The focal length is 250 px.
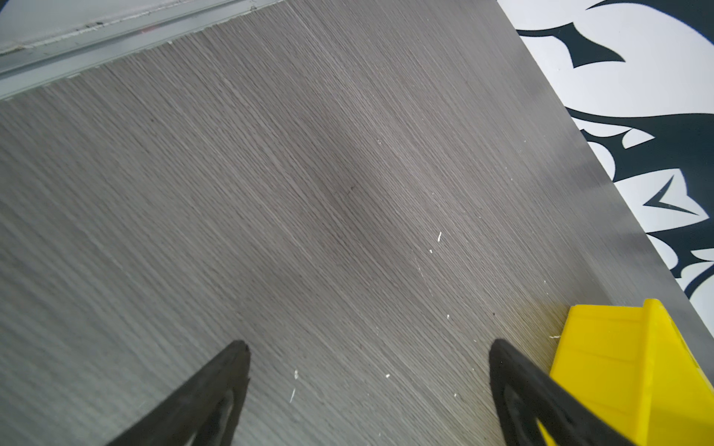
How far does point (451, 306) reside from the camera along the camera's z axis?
229mm

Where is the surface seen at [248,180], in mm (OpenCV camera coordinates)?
(-78, -26, 177)

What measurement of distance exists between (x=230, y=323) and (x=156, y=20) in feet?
0.67

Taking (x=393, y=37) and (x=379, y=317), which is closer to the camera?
(x=379, y=317)

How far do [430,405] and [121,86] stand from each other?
30.4 centimetres

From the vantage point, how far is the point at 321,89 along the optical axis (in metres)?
0.22

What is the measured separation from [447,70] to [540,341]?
0.31 meters

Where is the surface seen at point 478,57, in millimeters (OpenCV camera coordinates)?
(171, -215, 355)

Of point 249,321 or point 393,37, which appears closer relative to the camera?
point 249,321

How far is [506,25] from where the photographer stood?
0.42 m

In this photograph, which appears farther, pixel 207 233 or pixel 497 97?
pixel 497 97

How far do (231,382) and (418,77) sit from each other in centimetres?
30.6

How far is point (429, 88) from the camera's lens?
11.38 inches

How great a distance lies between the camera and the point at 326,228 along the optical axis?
194mm

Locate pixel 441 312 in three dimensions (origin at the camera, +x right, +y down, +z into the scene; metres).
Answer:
(0.075, 0.078, 0.223)

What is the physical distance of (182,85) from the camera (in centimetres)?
17.4

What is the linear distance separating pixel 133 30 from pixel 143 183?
0.10 meters

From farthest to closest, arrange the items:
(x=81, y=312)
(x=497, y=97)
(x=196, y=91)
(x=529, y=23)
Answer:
(x=529, y=23) → (x=497, y=97) → (x=196, y=91) → (x=81, y=312)

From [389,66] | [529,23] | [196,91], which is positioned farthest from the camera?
[529,23]

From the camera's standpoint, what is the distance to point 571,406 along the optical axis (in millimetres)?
63

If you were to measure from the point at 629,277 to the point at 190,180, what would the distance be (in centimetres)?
62.4

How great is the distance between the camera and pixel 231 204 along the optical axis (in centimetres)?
16.9

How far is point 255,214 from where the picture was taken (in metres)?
0.17
